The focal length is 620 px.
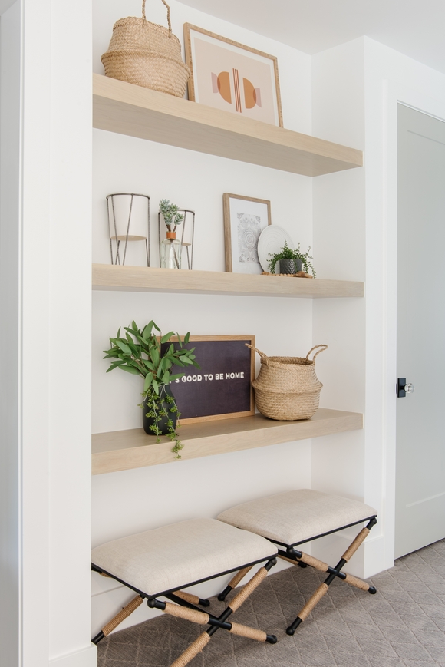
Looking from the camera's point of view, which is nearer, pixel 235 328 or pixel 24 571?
pixel 24 571

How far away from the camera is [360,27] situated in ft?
9.21

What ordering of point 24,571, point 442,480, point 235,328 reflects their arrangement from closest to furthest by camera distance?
point 24,571 < point 235,328 < point 442,480

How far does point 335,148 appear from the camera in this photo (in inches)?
109

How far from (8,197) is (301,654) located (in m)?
1.84

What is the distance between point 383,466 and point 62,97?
2170 millimetres

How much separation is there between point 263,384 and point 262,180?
38.1 inches

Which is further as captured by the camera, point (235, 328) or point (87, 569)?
point (235, 328)

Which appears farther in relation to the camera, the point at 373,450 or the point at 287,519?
the point at 373,450

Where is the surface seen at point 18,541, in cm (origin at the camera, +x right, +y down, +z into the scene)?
(-60, 61, 181)

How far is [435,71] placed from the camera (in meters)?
3.28

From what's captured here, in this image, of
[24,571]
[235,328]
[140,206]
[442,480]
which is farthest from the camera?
[442,480]

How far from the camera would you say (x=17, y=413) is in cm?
181

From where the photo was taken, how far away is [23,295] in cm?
178

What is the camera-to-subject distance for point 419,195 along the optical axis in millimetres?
3195

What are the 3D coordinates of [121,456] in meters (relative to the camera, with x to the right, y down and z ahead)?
(-0.34, 0.41, 2.06)

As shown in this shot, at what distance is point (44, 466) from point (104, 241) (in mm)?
919

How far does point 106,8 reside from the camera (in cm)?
238

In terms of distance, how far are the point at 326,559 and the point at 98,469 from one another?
1.51m

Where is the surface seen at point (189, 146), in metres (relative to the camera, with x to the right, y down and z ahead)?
(-0.14, -0.78, 2.58)

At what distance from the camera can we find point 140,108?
211cm

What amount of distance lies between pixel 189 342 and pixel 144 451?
62 centimetres

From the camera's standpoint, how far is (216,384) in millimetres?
2689
